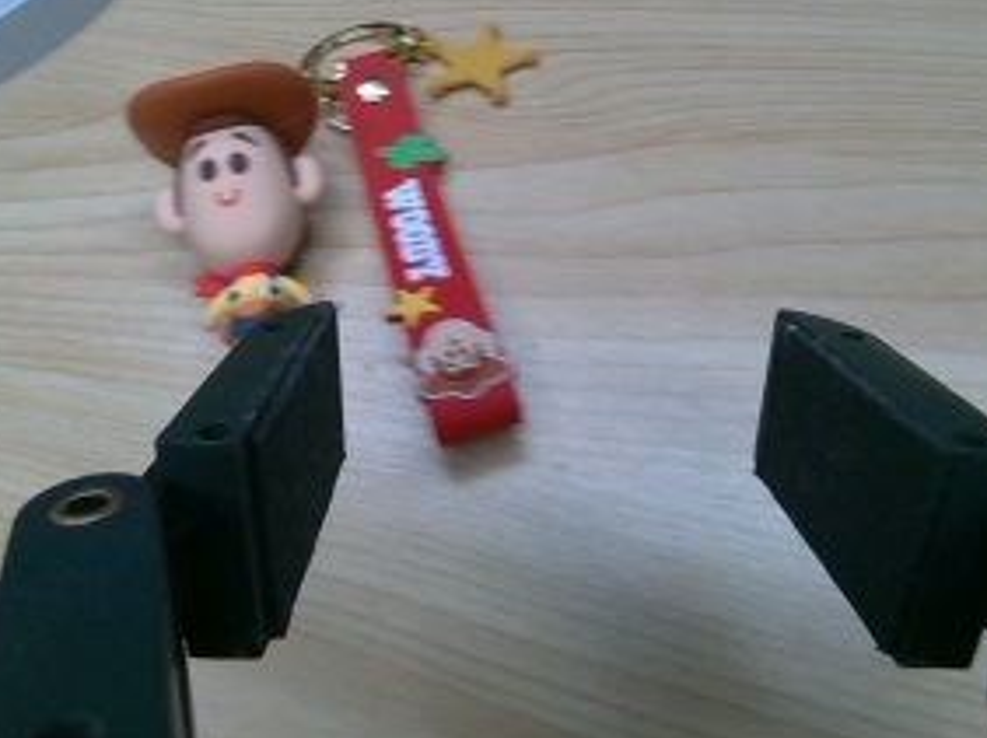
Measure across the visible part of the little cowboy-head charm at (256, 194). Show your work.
True size ≈ 3.6 cm
Edges: (160, 221), (318, 178)
Size in the image = √((318 − 160)² + (221 − 178)²) = 164 px
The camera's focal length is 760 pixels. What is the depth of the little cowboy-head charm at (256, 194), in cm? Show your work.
Distance = focal length × true size ÷ size in the image = 760 × 3.6 ÷ 164 = 16.7 cm
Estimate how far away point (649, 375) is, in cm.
14.8
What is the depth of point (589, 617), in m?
0.126
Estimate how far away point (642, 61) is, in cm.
19.6
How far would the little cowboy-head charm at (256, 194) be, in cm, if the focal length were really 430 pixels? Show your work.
Distance = focal length × true size ÷ size in the image = 430 × 3.6 ÷ 164 = 9.4 cm
